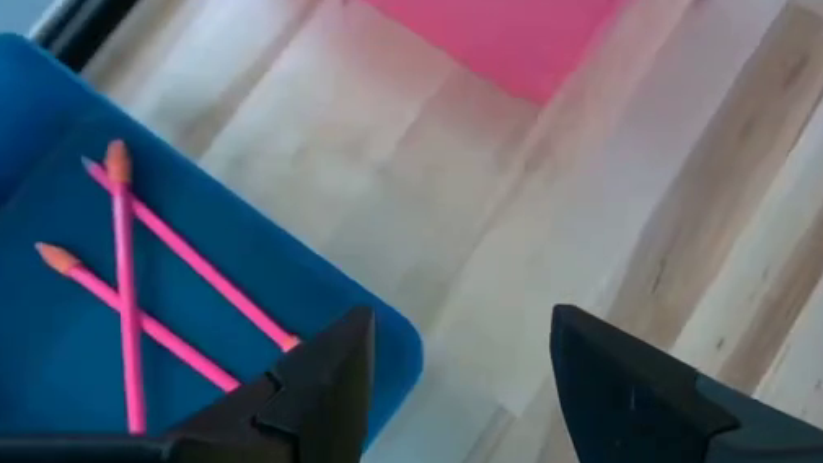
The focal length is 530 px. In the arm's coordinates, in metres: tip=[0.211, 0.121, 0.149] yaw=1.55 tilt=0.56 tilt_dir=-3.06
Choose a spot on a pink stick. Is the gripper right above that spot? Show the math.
Pink stick: pixel (219, 277)
Going straight down, the gripper lands at: (466, 342)
Offset right in the image ≈ -0.130 m
Offset up in the image ≈ 0.033 m
Image right, in the arm's axes = (cos(yaw), sin(yaw)) = (cos(1.55), sin(1.55)) = (0.021, 1.000)
Image up, in the arm's axes = (-sin(yaw), cos(yaw)) = (-1.000, 0.021)
Move = offset right × image right + offset up × image up = -0.130 × (0.021, 1.000) + 0.033 × (-1.000, 0.021) = (-0.036, -0.129) m
New position = tip + move = (0.211, 0.121) + (-0.036, -0.129) = (0.175, -0.008) m
Distance to move = √((-0.036)² + (-0.129)²) = 0.134 m
Lined up (within 0.02 m)? 0.134 ≥ 0.02, so no
